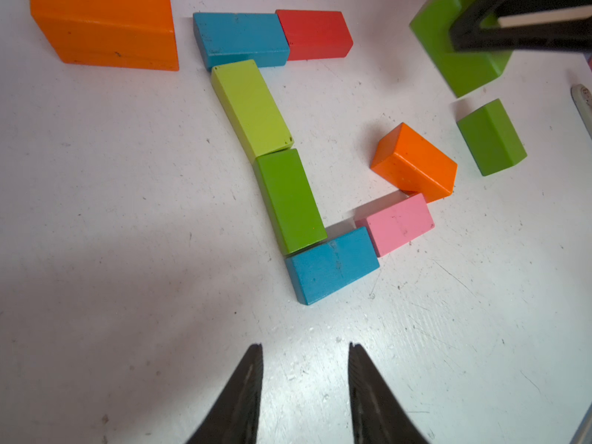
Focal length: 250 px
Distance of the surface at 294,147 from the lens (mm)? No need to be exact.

The camera is 180mm from the surface at 294,147.

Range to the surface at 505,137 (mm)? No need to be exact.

Around 225mm.

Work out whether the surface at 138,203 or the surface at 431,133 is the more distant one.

The surface at 431,133 is deeper.

